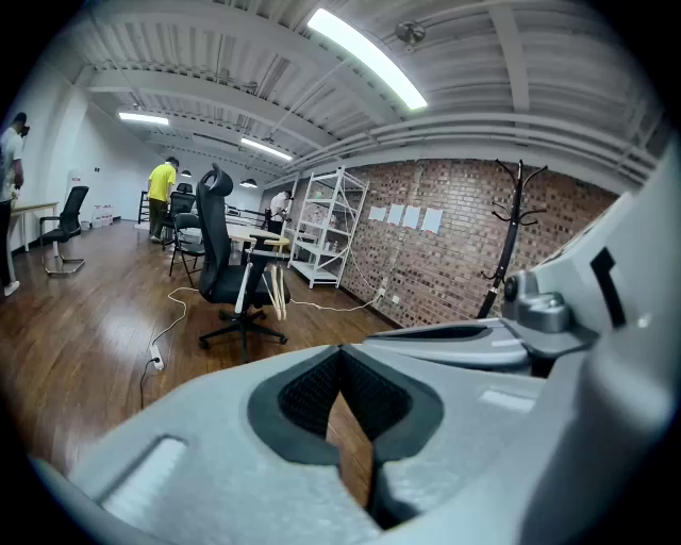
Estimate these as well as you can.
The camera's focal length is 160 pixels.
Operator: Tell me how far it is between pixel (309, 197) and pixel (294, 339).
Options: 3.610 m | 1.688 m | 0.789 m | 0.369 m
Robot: 3.610 m
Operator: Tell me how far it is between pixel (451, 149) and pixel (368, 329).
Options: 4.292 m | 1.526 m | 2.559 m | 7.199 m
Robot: 2.559 m
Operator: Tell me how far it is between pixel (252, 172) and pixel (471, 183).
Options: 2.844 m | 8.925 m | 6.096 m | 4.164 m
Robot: 6.096 m
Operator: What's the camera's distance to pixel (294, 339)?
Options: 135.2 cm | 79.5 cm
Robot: 135.2 cm
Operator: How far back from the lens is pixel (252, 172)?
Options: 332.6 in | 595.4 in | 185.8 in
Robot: 185.8 in
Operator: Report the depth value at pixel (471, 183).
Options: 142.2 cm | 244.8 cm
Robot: 142.2 cm
